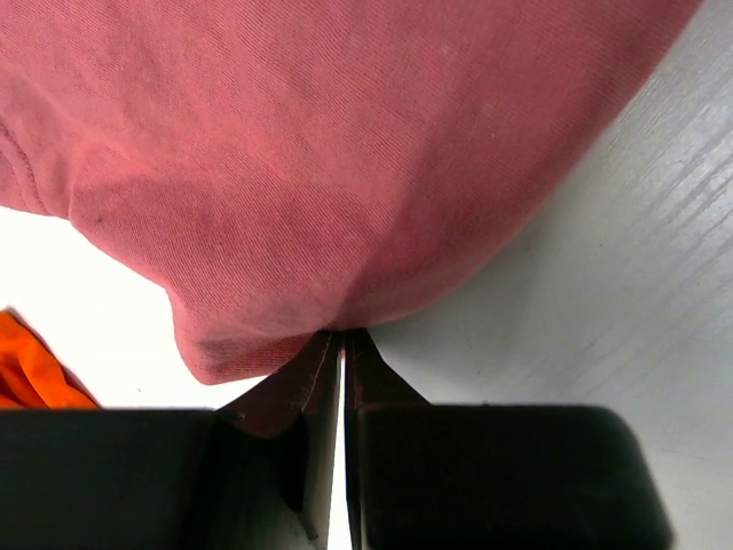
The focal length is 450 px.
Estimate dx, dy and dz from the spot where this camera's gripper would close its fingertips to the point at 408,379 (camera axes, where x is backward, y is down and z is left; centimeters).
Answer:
(-0.1, 1.6, -2.1)

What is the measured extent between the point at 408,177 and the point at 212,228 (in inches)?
2.40

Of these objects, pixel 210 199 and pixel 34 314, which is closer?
pixel 210 199

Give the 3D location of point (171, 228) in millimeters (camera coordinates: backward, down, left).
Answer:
(-134, -16, 57)

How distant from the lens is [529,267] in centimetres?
11.4

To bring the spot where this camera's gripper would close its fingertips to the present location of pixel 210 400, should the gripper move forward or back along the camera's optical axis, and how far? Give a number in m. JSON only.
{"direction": "forward", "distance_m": 0.064}

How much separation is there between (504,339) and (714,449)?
5.8 cm

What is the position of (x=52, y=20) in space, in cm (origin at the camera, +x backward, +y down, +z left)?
(-12.3, -7.3, 8.6)

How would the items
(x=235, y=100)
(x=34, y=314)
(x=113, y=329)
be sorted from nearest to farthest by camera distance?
1. (x=235, y=100)
2. (x=113, y=329)
3. (x=34, y=314)

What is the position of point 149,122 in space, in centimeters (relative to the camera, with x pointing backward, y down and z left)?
(-12.7, -4.6, 6.1)

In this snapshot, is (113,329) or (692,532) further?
(113,329)

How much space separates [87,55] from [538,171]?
0.125 metres

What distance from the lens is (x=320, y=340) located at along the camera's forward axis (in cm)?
12.5

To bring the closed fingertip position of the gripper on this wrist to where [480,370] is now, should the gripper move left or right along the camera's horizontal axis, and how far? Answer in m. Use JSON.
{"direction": "right", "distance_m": 0.041}

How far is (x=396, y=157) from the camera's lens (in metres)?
0.101

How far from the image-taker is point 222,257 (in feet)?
0.422

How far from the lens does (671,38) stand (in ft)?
0.254

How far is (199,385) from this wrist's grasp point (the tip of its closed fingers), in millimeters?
100

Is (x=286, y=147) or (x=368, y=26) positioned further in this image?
(x=286, y=147)

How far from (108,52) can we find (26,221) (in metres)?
0.139

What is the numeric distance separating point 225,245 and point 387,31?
7.1 cm

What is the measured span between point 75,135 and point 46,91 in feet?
0.047

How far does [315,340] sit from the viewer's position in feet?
0.411

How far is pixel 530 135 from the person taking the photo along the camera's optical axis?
90mm

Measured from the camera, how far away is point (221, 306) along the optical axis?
0.435 feet

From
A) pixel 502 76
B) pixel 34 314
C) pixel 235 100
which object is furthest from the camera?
pixel 34 314

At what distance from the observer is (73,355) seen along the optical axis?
0.857 ft
